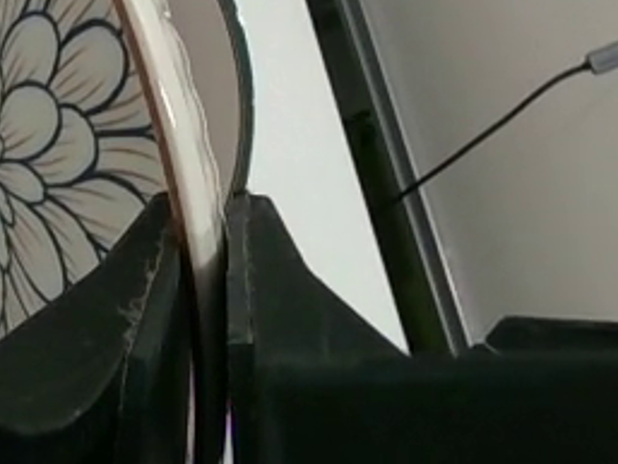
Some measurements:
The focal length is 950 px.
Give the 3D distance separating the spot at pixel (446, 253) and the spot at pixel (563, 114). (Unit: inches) Approx. 7.0 in
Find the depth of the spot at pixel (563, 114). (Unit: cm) Approx. 85.7 cm
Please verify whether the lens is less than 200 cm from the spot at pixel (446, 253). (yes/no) Yes
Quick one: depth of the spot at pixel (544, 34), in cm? Approx. 85.7 cm
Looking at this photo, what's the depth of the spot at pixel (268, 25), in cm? Approx. 68.8 cm
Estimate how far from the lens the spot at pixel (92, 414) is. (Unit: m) Approx. 0.063 m
